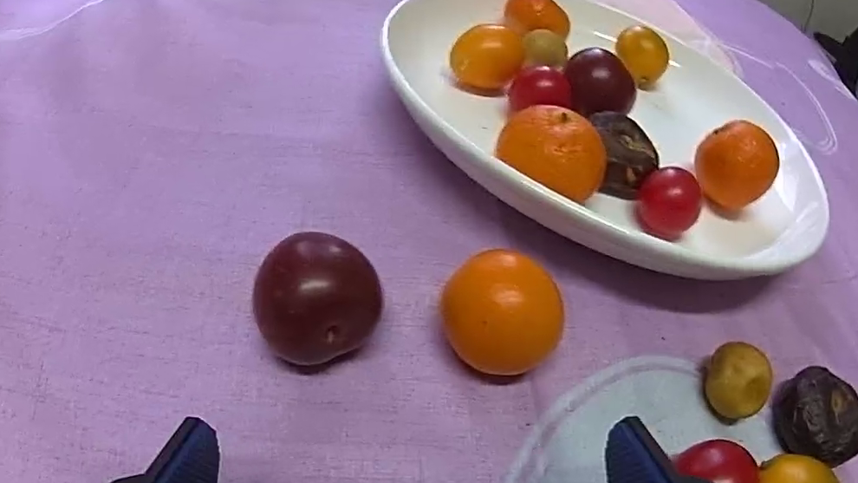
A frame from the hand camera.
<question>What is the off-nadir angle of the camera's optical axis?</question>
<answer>42 deg.</answer>
